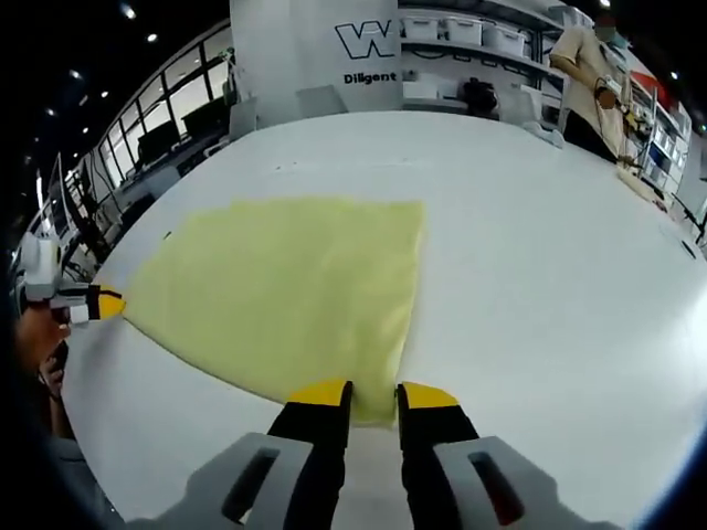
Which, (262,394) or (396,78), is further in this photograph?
(396,78)

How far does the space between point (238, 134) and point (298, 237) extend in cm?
211.9

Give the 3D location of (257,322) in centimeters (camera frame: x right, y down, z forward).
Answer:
(-7.9, 3.4, 15.2)

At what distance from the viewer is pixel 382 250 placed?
18.9 cm

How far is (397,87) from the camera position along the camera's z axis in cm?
178.6

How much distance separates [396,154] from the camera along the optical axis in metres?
0.364

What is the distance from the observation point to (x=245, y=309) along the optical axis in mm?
161

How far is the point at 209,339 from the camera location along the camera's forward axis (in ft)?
0.487

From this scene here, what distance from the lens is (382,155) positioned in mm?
364

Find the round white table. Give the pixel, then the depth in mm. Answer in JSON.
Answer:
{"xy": [552, 287], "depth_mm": 156}

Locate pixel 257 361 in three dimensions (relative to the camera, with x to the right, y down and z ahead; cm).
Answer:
(-7.3, 5.7, 13.5)

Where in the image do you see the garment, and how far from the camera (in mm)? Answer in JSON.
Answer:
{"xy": [287, 287], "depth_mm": 170}

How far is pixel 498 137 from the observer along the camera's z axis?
46.9cm

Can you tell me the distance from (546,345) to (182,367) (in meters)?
0.281

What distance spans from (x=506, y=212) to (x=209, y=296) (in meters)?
0.322

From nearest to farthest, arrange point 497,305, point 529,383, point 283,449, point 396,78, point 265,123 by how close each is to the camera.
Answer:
point 283,449, point 529,383, point 497,305, point 396,78, point 265,123

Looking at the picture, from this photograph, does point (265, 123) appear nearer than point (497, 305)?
No

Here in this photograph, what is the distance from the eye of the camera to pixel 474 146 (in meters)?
0.396

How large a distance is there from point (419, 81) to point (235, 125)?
5.308 ft
